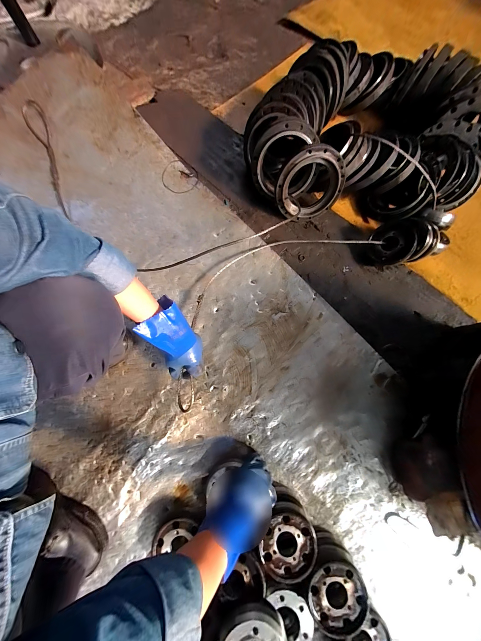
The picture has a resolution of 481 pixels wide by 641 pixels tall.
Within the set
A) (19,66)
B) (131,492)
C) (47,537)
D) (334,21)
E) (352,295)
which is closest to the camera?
(47,537)

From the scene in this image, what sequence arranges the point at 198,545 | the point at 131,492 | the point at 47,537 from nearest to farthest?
1. the point at 198,545
2. the point at 47,537
3. the point at 131,492

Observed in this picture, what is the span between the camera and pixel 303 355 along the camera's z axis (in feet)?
1.923

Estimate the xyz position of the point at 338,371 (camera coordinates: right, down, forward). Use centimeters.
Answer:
(26.5, 13.7, 57.6)

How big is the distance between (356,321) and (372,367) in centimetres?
13.8

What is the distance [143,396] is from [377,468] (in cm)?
61.7

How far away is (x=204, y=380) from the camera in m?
0.565

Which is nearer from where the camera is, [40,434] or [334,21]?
[40,434]

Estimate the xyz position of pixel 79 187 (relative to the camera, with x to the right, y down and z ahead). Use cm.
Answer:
(-50.6, -41.8, 66.9)

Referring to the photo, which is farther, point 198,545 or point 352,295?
point 352,295

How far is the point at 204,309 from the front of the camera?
0.614m

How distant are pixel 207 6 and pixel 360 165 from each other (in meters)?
1.195

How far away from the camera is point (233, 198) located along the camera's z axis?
0.697 metres

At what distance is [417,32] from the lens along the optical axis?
0.913 metres

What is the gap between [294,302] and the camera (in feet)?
2.014

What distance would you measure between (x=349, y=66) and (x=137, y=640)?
1273mm

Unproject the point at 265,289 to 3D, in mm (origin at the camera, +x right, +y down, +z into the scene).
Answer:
(73, -92, 625)

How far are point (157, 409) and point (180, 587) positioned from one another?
349mm

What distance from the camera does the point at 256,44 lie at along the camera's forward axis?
88.1 centimetres

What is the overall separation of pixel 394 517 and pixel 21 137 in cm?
148.4

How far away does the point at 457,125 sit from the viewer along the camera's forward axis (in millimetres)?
648

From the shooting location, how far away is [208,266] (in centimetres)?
63.9

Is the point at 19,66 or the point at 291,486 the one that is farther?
the point at 19,66
